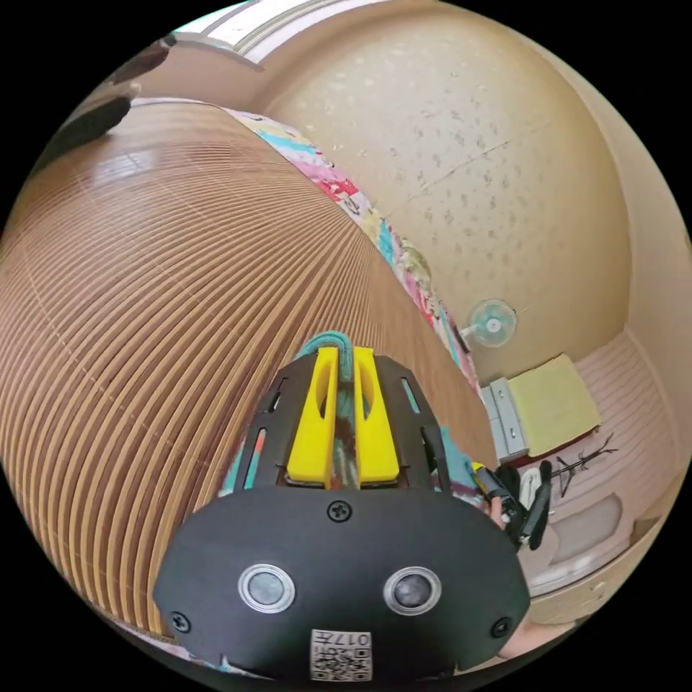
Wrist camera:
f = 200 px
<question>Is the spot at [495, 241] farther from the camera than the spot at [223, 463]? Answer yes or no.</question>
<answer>yes</answer>
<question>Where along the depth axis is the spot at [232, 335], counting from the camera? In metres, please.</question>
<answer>0.159 metres</answer>
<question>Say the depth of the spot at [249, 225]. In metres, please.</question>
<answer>0.235 metres</answer>
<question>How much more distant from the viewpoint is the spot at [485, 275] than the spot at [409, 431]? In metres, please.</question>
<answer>1.373 metres</answer>
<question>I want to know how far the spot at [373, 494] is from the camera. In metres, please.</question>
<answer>0.050 metres</answer>
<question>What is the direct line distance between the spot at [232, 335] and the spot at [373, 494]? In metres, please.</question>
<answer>0.163 metres</answer>
